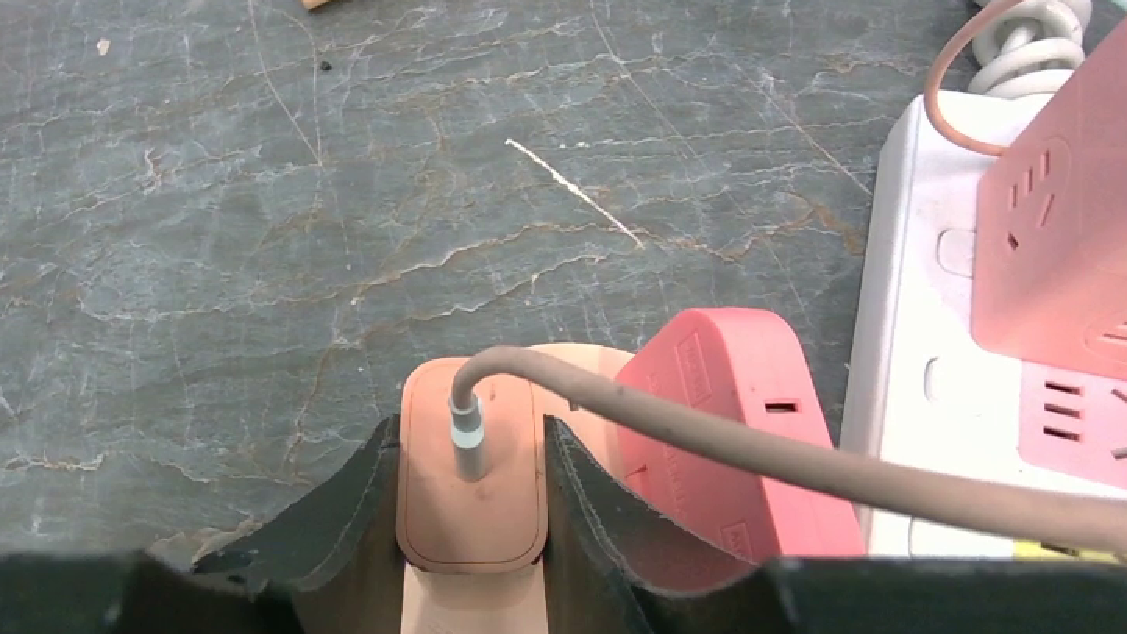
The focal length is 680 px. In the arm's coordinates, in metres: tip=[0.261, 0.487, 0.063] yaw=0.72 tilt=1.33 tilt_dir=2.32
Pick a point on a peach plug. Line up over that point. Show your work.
Peach plug: pixel (472, 519)
Going straight down, the gripper lands at: (476, 434)
Gap right in the picture ≈ 0.001 m
Gap up in the picture ≈ -0.022 m
Picture right, in the arm's axes = (cos(yaw), sin(yaw)) = (cos(0.72), sin(0.72)) = (0.752, 0.659)
Picture up, in the arm's axes = (-sin(yaw), cos(yaw)) = (-0.659, 0.752)
Move = gap right × picture right + gap up × picture up = 0.001 × (0.752, 0.659) + (-0.022) × (-0.659, 0.752) = (0.015, -0.016) m
New position = tip + move = (0.261, 0.487) + (0.015, -0.016) = (0.276, 0.471) m
Distance to move = √(0.015² + (-0.016)²) = 0.022 m
Lined up to begin with (within 0.02 m)? 0.022 ≥ 0.02, so no
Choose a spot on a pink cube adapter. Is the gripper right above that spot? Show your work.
Pink cube adapter: pixel (1074, 231)
Going straight down, the gripper lands at: (476, 434)
Gap right in the picture ≈ 0.130 m
Gap up in the picture ≈ 0.038 m
Picture right, in the arm's axes = (cos(yaw), sin(yaw)) = (cos(0.72), sin(0.72)) = (0.752, 0.659)
Picture up, in the arm's axes = (-sin(yaw), cos(yaw)) = (-0.659, 0.752)
Move = gap right × picture right + gap up × picture up = 0.130 × (0.752, 0.659) + 0.038 × (-0.659, 0.752) = (0.073, 0.114) m
New position = tip + move = (0.261, 0.487) + (0.073, 0.114) = (0.334, 0.601) m
Distance to move = √(0.073² + 0.114²) = 0.135 m
Lined up (within 0.02 m)? 0.135 ≥ 0.02, so no
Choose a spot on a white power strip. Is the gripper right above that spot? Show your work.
White power strip: pixel (917, 339)
Going straight down, the gripper lands at: (476, 434)
Gap right in the picture ≈ 0.115 m
Gap up in the picture ≈ 0.033 m
Picture right, in the arm's axes = (cos(yaw), sin(yaw)) = (cos(0.72), sin(0.72)) = (0.752, 0.659)
Picture up, in the arm's axes = (-sin(yaw), cos(yaw)) = (-0.659, 0.752)
Move = gap right × picture right + gap up × picture up = 0.115 × (0.752, 0.659) + 0.033 × (-0.659, 0.752) = (0.065, 0.101) m
New position = tip + move = (0.261, 0.487) + (0.065, 0.101) = (0.326, 0.588) m
Distance to move = √(0.065² + 0.101²) = 0.120 m
Lined up (within 0.02 m)? 0.120 ≥ 0.02, so no
